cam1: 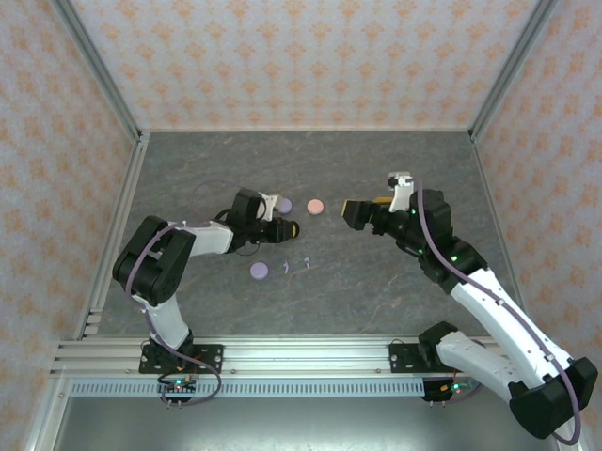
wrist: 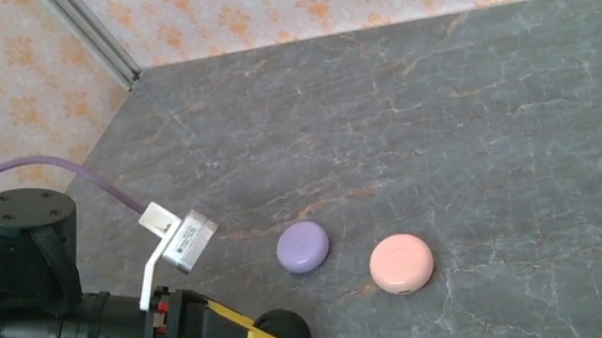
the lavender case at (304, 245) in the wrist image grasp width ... 5.0 centimeters
